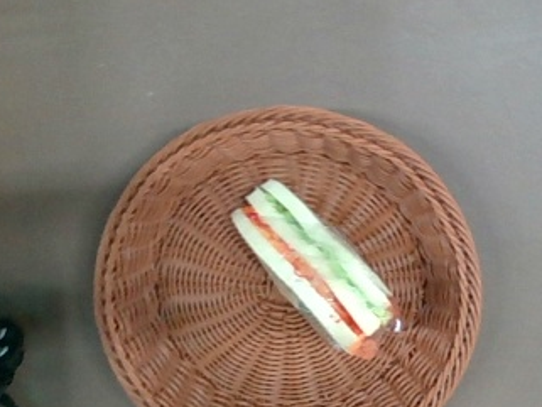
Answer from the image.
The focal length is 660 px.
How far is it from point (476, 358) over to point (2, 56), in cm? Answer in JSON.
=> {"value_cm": 46.1}
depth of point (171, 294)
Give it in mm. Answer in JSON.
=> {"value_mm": 547}
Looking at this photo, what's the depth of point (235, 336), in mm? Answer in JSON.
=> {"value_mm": 548}
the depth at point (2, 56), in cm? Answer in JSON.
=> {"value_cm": 53.6}
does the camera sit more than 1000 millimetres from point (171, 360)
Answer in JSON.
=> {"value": false}
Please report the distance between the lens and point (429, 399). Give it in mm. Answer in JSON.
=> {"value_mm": 497}
